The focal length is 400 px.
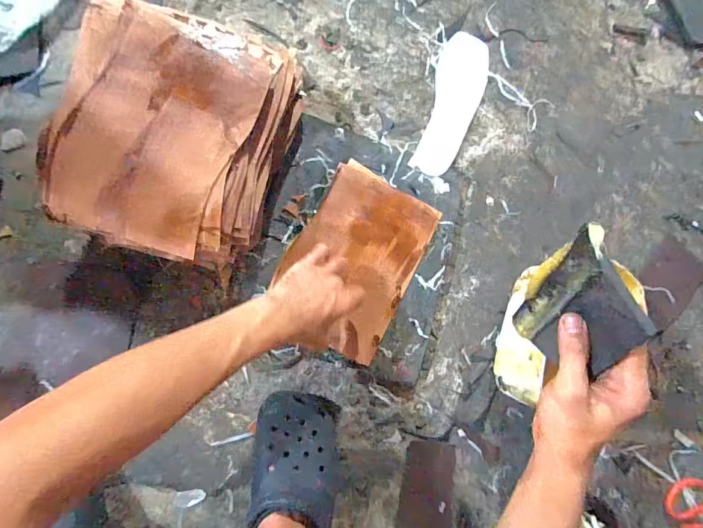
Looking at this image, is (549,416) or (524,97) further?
(524,97)

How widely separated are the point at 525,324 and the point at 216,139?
0.375 m

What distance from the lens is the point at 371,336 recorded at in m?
0.557

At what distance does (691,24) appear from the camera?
69.1 centimetres

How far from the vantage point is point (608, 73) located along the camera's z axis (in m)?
0.665

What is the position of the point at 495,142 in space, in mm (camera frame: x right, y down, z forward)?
(228, -191, 618)

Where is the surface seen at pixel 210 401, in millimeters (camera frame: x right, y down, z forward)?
(-188, 183, 536)

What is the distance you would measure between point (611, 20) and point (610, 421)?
70.8 centimetres

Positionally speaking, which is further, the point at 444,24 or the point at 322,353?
the point at 444,24

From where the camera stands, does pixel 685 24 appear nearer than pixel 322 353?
No

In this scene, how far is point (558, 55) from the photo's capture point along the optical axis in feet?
2.144

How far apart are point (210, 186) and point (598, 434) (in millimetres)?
420

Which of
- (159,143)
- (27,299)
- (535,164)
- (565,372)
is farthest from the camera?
(535,164)

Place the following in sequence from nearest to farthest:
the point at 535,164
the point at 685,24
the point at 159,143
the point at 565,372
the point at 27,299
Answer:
the point at 565,372, the point at 159,143, the point at 27,299, the point at 535,164, the point at 685,24

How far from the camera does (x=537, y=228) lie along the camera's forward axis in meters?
0.609

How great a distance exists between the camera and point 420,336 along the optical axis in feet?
1.850

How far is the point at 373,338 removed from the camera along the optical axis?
0.558m

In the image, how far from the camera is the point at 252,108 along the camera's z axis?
453mm

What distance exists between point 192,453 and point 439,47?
2.256 feet

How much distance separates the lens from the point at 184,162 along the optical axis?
43.5cm

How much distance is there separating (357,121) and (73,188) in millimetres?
375

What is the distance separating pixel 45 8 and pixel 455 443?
84.8 centimetres

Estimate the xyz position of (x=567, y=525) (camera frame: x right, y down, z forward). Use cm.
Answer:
(17.0, 20.6, 31.3)
